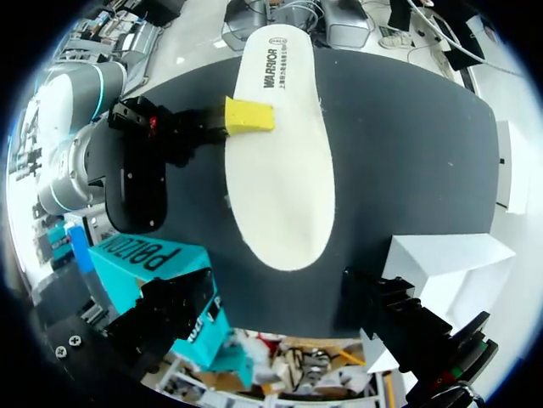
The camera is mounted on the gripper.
Looking at this photo, what's the depth of the insole at [284, 153] (inches)? Round it. approx. 5 inches
The spot at [366, 100] is how far from the camera (inches)? Round it. approx. 9 inches
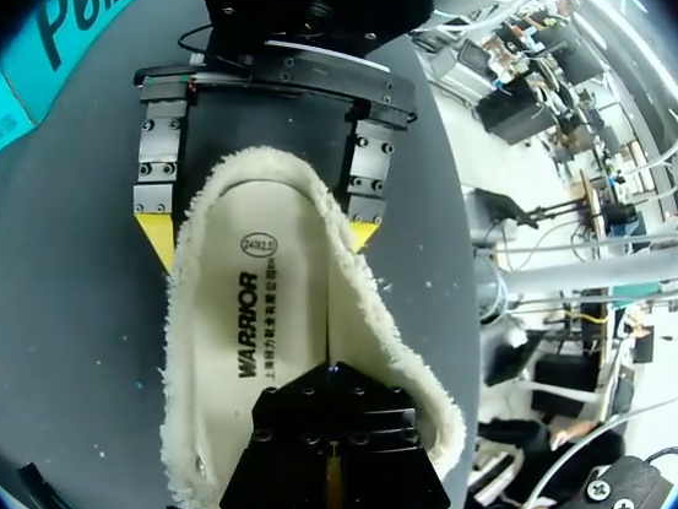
Looking at this photo, what's the depth of the insole at [282, 328] (inches)? Round it. approx. 5 inches
The spot at [389, 340] is how far from the camera (inches)? Round it. approx. 3 inches
